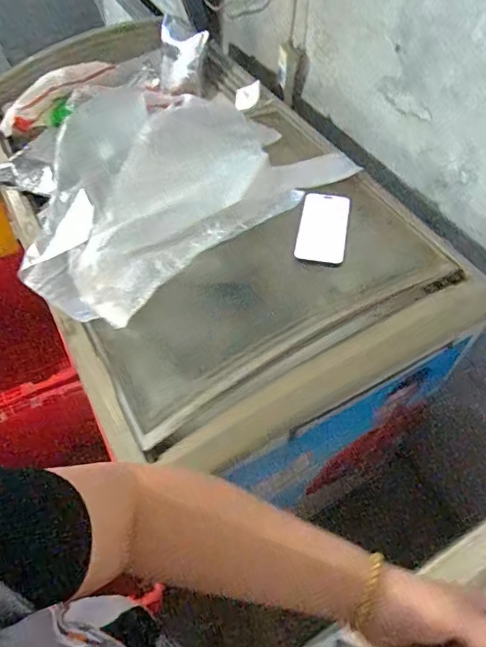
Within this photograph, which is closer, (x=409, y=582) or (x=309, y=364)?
(x=409, y=582)

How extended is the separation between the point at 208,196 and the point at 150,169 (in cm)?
17.3

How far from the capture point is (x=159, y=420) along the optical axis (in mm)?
669

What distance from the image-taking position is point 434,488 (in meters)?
0.98

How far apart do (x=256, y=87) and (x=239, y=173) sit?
346 millimetres

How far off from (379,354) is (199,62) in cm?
87.0

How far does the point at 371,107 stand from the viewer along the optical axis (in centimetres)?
104.0

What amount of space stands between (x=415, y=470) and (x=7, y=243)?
4.453 ft

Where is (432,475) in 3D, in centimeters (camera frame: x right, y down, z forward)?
(39.8, 31.8, 98.9)

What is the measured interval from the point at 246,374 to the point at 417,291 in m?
0.30

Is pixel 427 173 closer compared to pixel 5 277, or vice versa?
pixel 427 173

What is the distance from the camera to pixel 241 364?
670mm

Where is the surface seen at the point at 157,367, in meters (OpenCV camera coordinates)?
(-0.134, 0.068, 0.734)

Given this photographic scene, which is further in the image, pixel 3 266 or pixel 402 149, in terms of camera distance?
pixel 3 266

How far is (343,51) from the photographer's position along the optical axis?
1.10m

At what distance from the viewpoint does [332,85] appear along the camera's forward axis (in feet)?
3.86

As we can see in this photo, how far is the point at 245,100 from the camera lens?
1.11 meters

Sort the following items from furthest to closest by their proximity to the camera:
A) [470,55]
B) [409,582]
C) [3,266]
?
[3,266] > [470,55] > [409,582]

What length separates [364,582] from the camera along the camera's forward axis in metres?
0.32

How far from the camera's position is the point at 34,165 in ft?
3.07

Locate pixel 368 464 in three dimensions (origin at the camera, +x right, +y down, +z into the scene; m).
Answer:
(0.276, 0.308, 1.032)

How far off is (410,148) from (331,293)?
1.476ft

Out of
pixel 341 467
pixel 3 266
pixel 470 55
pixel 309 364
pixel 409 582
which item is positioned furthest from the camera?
pixel 3 266
